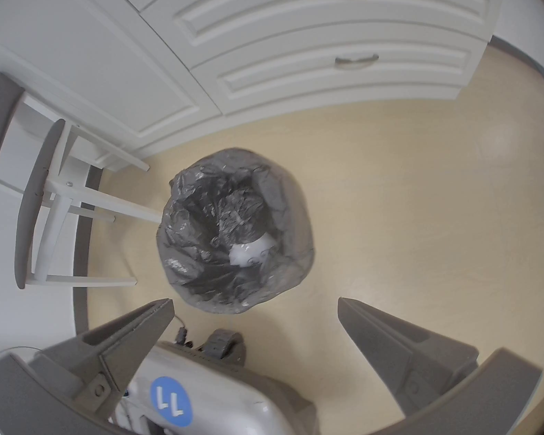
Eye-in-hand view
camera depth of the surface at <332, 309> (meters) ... 0.394
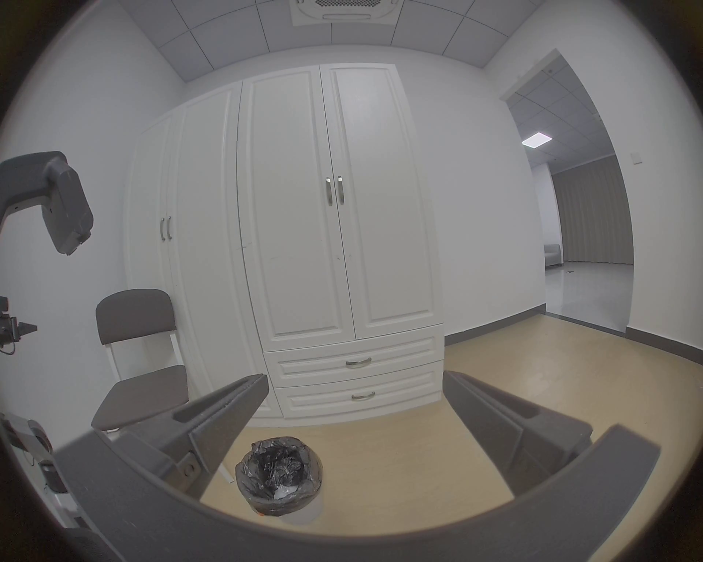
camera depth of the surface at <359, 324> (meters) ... 0.754
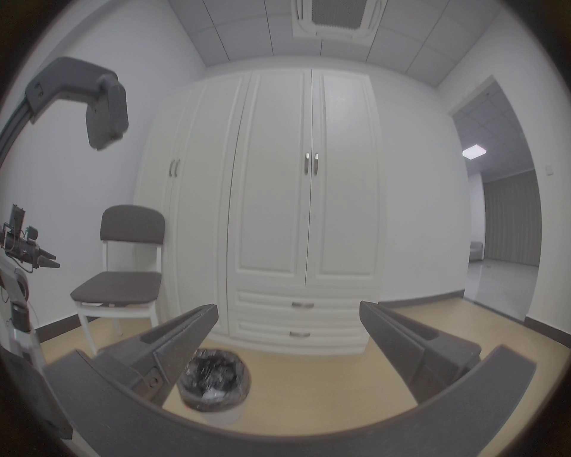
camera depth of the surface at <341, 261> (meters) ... 0.707
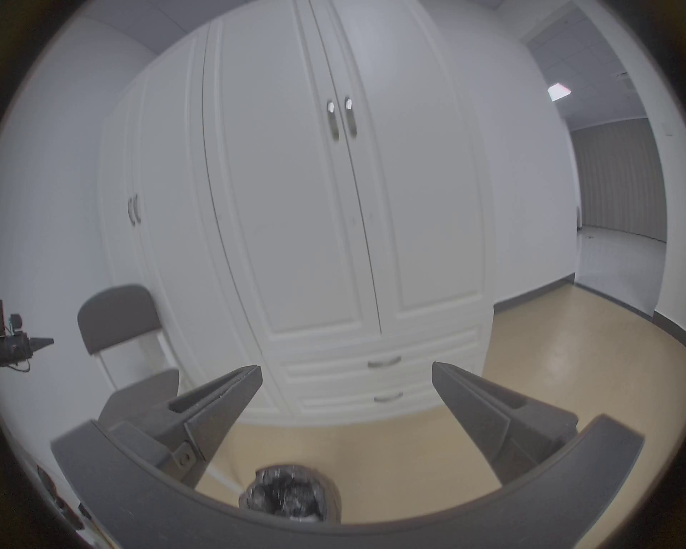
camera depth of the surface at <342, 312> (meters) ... 0.520
